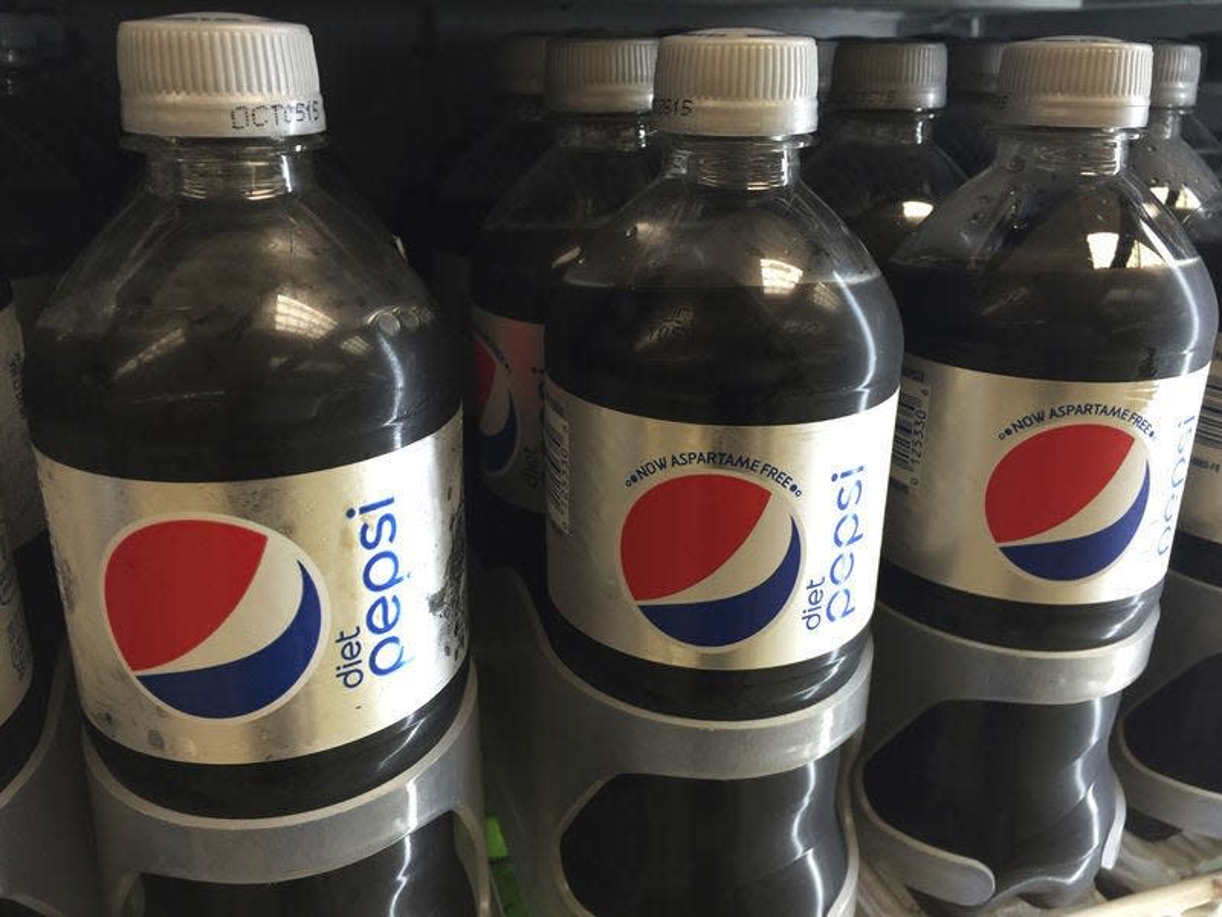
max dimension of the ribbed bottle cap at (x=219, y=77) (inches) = 1
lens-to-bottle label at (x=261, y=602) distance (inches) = 11
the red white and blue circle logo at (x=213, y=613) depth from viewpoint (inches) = 11
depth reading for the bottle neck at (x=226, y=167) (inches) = 11
